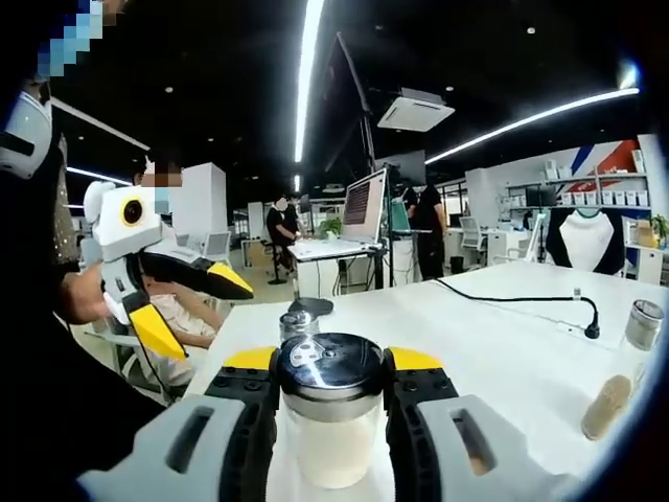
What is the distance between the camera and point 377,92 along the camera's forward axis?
2363 mm

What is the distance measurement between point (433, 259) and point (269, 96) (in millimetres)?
2959

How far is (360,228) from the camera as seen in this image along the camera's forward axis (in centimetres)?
78.7

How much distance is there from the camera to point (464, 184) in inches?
204.11

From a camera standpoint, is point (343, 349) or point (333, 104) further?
point (333, 104)

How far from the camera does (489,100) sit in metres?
2.134

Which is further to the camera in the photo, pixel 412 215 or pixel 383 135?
pixel 383 135

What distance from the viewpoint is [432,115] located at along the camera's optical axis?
2.538 meters

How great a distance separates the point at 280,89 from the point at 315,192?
3351 millimetres

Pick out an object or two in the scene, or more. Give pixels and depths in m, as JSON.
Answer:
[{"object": "seasoning bottle", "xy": [332, 418], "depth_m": 0.076}, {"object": "white table", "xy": [502, 345], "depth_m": 0.236}]

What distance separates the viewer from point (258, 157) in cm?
460.4

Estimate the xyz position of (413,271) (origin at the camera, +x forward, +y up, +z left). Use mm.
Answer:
(2046, -204, -803)

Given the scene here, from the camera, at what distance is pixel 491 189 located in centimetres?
436.1

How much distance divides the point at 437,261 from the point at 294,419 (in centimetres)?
220.7

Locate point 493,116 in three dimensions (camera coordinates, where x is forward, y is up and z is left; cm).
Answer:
(253.2, 235.7, -286.3)

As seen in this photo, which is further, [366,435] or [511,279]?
[511,279]

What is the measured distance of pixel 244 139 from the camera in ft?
11.951

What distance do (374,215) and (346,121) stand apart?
0.326m
